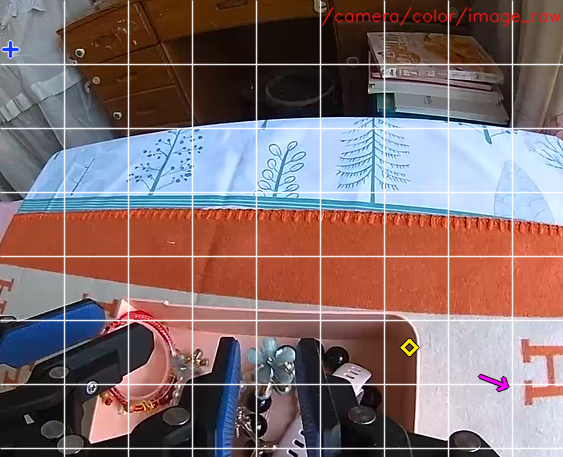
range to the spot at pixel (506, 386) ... 6.7 in.
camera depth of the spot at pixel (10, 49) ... 31.6 in.
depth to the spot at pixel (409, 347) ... 6.5 in.
